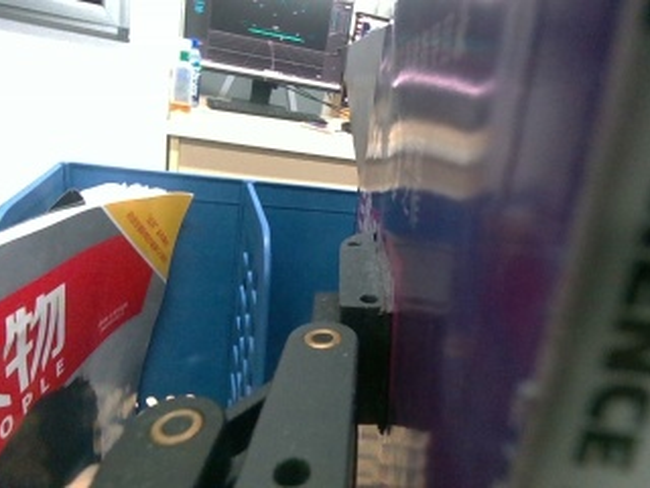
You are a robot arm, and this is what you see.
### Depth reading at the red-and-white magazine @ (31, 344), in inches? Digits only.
5.5

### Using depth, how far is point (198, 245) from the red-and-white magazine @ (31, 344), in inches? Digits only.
3.9

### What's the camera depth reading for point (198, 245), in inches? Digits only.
9.1

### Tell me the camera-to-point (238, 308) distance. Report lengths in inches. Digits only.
9.0

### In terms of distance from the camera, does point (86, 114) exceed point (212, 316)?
Yes

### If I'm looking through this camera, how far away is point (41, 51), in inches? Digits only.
46.0

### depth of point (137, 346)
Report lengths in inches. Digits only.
8.9

